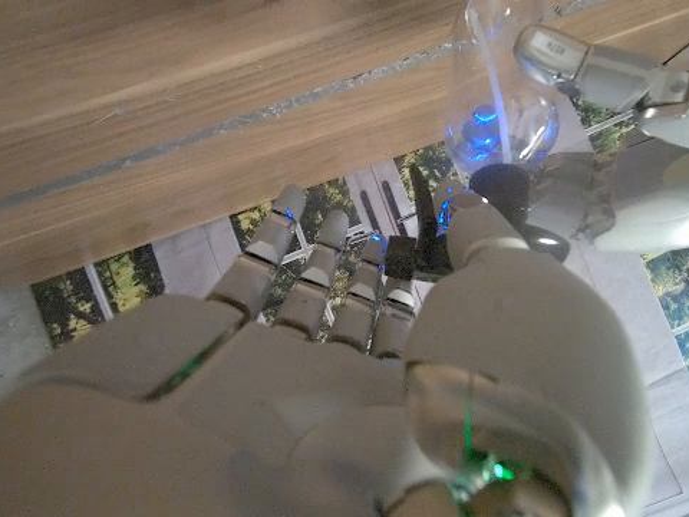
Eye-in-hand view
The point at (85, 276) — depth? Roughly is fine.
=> 68 centimetres
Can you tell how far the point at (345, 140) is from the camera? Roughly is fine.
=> 59 centimetres
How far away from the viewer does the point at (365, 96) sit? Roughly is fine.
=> 54 centimetres
